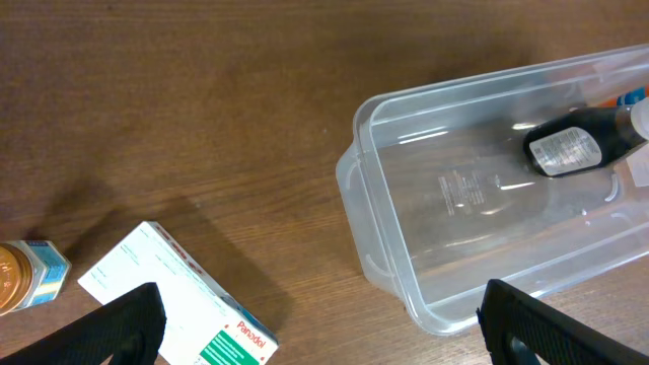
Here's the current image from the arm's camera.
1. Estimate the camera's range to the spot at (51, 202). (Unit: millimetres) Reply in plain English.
Roughly 225 mm from the viewpoint.
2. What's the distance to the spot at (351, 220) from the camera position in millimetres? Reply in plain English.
The depth is 269 mm.
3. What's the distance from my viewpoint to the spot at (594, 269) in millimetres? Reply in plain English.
210 mm from the camera.
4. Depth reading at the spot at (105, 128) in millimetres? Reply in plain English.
It's about 242 mm away.
